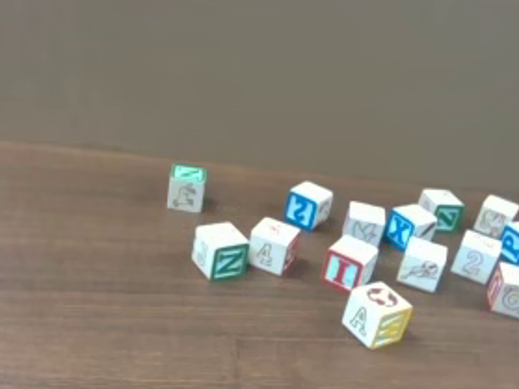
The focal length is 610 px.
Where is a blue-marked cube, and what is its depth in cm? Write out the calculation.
Position in the image: (410, 222)
Endpoints: (387, 227), (434, 227)
Size in pixels = 434 - 387 = 47 px
Actual size ≈ 3.9 cm
Depth = focal length * actual size / size in pixels = 610 * 3.9 / 47 = 50.6 cm
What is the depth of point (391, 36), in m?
0.583
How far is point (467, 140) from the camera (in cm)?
64.8
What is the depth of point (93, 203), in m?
0.502
